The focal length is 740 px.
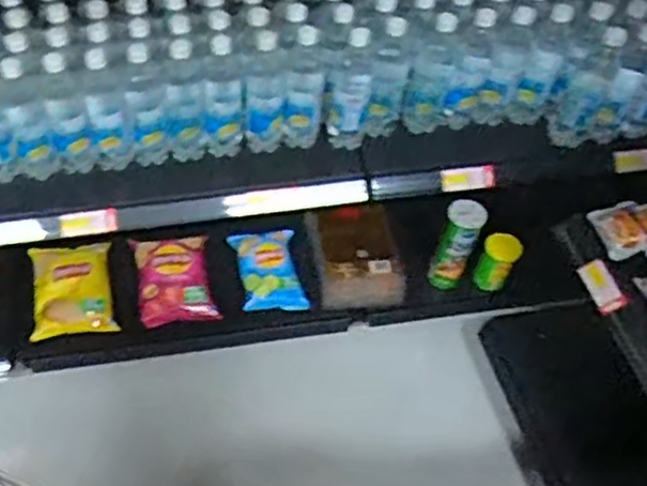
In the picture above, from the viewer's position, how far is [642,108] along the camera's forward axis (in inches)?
55.01

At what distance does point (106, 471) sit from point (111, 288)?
367 millimetres

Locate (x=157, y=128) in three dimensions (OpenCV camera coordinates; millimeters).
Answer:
(-278, -190, 1222)

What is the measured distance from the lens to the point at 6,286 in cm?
137.5

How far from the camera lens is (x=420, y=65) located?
1.300 meters

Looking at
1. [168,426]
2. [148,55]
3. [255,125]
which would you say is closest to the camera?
[148,55]

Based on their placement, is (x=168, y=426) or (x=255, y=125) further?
(x=168, y=426)

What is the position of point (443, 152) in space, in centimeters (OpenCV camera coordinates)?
(20.9, -15.9, 136.5)

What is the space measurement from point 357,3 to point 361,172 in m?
0.286

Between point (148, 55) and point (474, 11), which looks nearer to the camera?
point (148, 55)

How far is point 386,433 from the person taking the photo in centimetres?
148.0

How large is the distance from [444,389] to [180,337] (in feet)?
1.764

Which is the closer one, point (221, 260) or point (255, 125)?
point (255, 125)

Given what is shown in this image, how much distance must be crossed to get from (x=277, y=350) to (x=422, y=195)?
414 millimetres

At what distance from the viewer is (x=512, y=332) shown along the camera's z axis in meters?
1.538

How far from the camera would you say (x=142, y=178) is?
4.222 feet

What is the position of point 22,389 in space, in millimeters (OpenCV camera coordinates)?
(-574, 279, 1344)

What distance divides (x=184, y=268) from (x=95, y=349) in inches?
9.23

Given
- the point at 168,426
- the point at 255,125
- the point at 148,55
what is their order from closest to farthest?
the point at 148,55, the point at 255,125, the point at 168,426

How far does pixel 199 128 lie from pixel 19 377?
0.588 meters

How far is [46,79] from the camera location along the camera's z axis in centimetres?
113.1

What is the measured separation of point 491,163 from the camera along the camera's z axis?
4.480ft

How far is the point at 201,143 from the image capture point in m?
1.264
